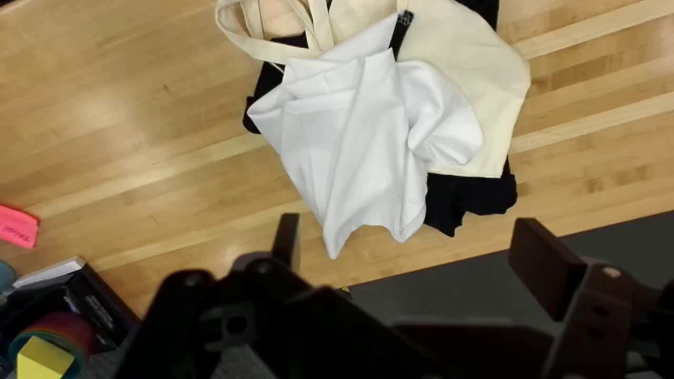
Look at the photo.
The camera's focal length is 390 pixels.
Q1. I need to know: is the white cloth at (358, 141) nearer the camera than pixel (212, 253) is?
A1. Yep.

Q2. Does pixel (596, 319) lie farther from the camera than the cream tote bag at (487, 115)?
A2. Nope.

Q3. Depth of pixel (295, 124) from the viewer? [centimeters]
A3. 46.6 centimeters from the camera.

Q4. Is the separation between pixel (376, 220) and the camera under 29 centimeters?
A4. Nope.

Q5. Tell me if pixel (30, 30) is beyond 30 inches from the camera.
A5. Nope.

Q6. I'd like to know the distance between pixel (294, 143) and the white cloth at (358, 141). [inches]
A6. Around 3.5 inches.

